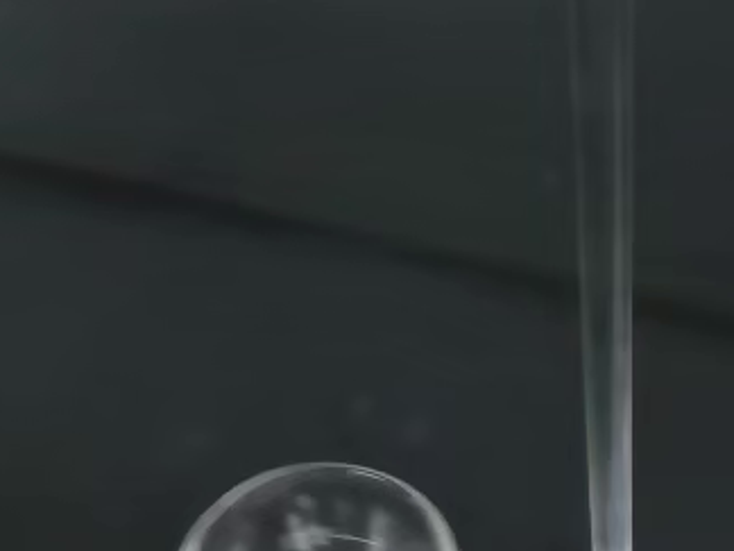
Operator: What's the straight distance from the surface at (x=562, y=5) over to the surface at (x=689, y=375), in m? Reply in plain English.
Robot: I get 0.258m.
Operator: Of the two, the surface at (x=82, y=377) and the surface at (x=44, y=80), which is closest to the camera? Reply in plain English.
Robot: Should be the surface at (x=82, y=377).
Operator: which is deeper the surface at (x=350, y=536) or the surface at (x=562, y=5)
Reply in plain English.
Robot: Looks like the surface at (x=562, y=5).
